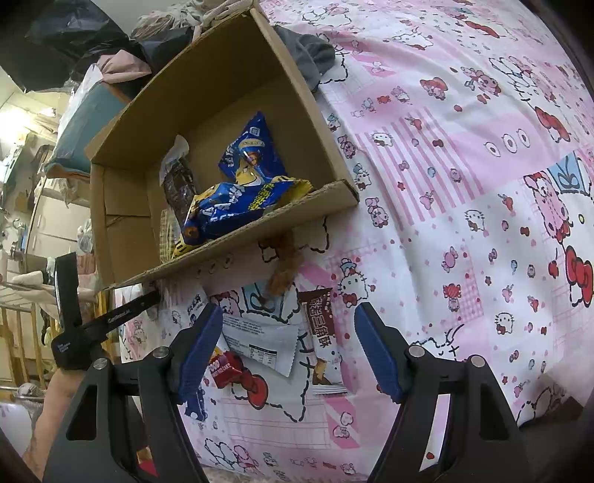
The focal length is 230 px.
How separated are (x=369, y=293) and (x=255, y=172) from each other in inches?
5.23

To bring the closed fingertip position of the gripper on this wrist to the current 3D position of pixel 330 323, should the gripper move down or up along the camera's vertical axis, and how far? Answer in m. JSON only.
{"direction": "down", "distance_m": 0.024}

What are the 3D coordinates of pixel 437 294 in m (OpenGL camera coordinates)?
(0.109, -0.034, -0.138)

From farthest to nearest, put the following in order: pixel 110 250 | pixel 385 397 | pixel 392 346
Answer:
1. pixel 110 250
2. pixel 385 397
3. pixel 392 346

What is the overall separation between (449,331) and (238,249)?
209 mm

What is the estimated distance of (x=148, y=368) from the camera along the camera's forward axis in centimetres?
6.2

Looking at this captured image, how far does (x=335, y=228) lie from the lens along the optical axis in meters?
0.192

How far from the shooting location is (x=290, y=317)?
0.634 ft

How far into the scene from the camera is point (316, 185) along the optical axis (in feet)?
0.639

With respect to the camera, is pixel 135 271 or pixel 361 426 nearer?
pixel 361 426

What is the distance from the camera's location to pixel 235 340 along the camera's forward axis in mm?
197

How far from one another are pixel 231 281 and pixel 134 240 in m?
0.162

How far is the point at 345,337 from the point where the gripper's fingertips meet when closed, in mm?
66

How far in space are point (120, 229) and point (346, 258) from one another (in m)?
0.281

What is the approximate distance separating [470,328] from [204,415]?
285 millimetres

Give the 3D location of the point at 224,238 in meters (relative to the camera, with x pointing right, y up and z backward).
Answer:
(-0.036, 0.005, -0.126)

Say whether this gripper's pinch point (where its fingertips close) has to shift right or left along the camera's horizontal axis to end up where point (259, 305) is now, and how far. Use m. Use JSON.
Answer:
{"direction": "left", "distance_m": 0.028}

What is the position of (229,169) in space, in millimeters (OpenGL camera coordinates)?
(-58, 78, -214)

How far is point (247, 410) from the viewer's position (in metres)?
0.185

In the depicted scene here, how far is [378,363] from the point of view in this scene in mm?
79

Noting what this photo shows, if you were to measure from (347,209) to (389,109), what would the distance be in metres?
0.112

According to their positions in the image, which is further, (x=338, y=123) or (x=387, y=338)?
(x=338, y=123)

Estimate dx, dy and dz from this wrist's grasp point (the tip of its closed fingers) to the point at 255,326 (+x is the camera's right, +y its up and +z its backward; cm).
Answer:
(-2.9, -3.3, -6.4)

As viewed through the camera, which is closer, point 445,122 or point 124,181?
point 445,122

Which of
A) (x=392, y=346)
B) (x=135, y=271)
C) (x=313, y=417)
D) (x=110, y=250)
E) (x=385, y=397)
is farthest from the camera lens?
(x=135, y=271)

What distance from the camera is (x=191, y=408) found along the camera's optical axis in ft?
0.693

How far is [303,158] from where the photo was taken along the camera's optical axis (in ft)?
0.662
